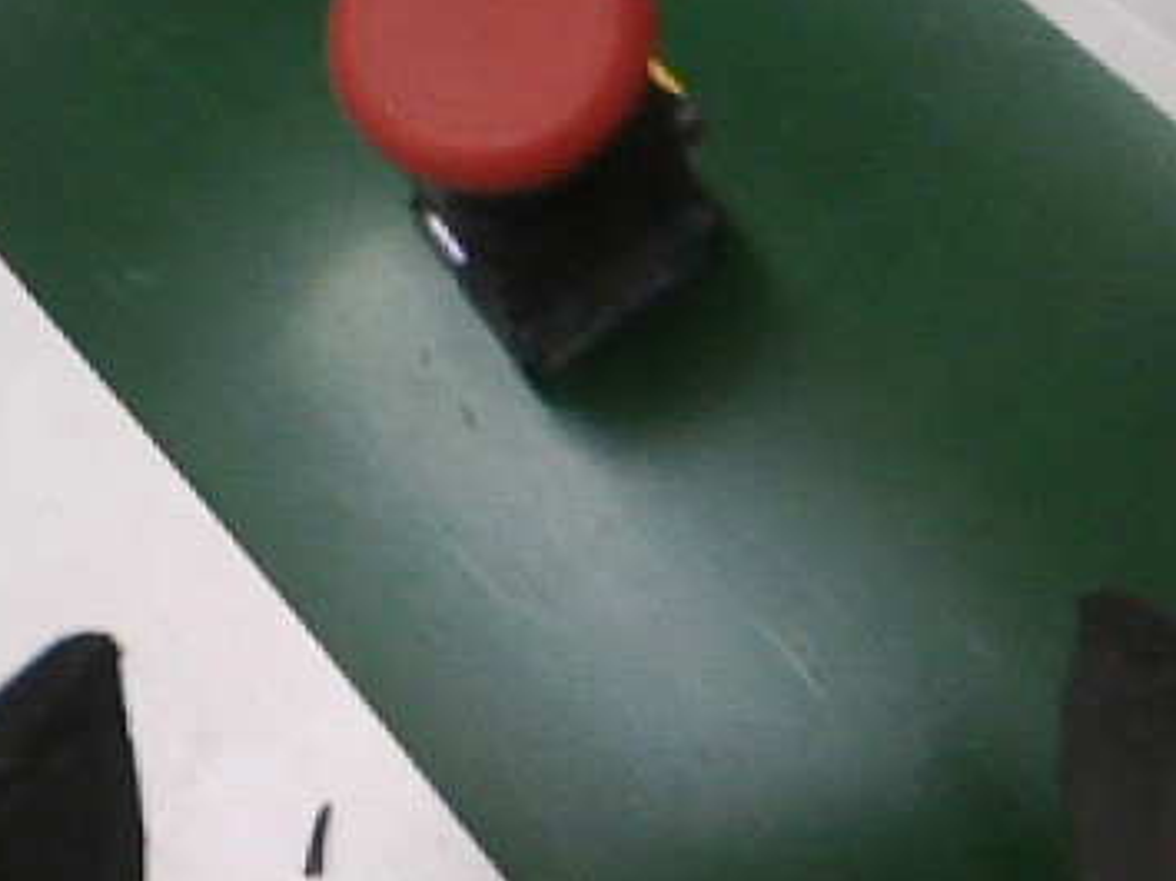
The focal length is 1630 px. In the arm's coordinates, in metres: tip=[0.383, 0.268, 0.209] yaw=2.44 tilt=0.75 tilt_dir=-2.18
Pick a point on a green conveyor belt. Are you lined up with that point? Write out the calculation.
Green conveyor belt: pixel (709, 616)
Going straight down, the gripper lands at: (698, 849)
Gap right in the picture ~ 0.003 m
Gap up in the picture ~ 0.031 m
Picture right, in the arm's axes = (cos(yaw), sin(yaw)) = (cos(2.44), sin(2.44)) = (-0.764, 0.645)
Picture up, in the arm's axes = (-sin(yaw), cos(yaw)) = (-0.645, -0.764)
Move = gap right * picture right + gap up * picture up = 0.003 * (-0.764, 0.645) + 0.031 * (-0.645, -0.764) = (-0.022, -0.022) m
Target = tip + move = (0.383, 0.268) + (-0.022, -0.022) = (0.361, 0.246) m
Length of the move = sqrt((-0.022)**2 + (-0.022)**2) = 0.031 m
Lined up (within 0.02 m)? 0.031 >= 0.02, so no
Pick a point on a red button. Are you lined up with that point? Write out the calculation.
Red button: pixel (496, 8)
Going straight down, the gripper lands at: (698, 849)
Gap right in the picture ~ -0.015 m
Gap up in the picture ~ 0.080 m
Picture right, in the arm's axes = (cos(yaw), sin(yaw)) = (cos(2.44), sin(2.44)) = (-0.764, 0.645)
Picture up, in the arm's axes = (-sin(yaw), cos(yaw)) = (-0.645, -0.764)
Move = gap right * picture right + gap up * picture up = -0.015 * (-0.764, 0.645) + 0.080 * (-0.645, -0.764) = (-0.040, -0.071) m
Target = tip + move = (0.383, 0.268) + (-0.040, -0.071) = (0.343, 0.197) m
Length of the move = sqrt((-0.040)**2 + (-0.071)**2) = 0.081 m
Lined up (within 0.02 m)? 0.081 >= 0.02, so no
